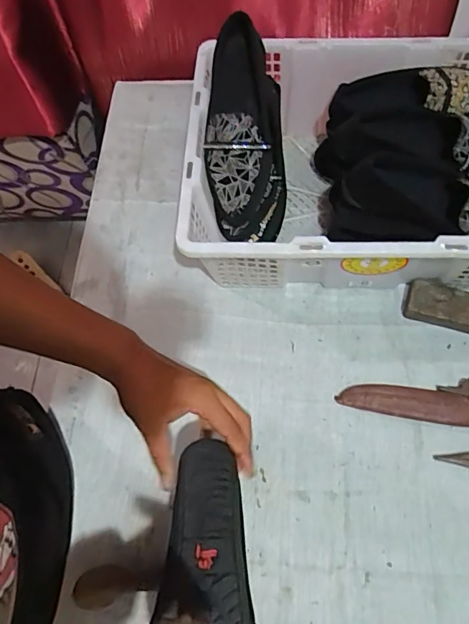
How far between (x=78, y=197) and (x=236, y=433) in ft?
3.74

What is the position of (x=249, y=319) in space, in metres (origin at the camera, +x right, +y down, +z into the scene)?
(0.023, 0.009, 0.682)

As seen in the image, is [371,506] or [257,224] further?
[257,224]

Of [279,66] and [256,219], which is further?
[279,66]

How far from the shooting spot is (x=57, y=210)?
1.48m

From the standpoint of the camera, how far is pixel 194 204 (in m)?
0.59

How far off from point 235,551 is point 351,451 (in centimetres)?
23.6

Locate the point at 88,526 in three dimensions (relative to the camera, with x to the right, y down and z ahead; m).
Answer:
(-0.173, 0.256, 0.594)

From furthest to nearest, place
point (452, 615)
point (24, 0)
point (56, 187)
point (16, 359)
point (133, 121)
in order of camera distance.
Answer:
1. point (56, 187)
2. point (24, 0)
3. point (133, 121)
4. point (16, 359)
5. point (452, 615)

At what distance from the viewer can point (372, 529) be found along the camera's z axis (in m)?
0.56

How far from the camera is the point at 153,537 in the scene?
0.58m

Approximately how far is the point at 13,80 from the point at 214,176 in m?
0.61

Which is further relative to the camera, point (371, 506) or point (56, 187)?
point (56, 187)

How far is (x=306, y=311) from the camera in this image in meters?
0.68

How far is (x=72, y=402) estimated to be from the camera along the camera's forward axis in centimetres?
64.6

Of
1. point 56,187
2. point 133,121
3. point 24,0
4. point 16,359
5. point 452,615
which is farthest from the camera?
point 56,187

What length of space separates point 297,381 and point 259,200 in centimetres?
24.9

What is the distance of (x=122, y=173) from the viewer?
79.5 centimetres

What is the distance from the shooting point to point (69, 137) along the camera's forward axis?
45.37 inches

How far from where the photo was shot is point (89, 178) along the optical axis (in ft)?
4.22

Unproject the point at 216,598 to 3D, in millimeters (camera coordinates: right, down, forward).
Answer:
(-14, 228, 393)

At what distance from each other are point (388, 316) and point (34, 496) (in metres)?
0.49

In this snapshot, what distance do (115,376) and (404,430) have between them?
1.211 ft
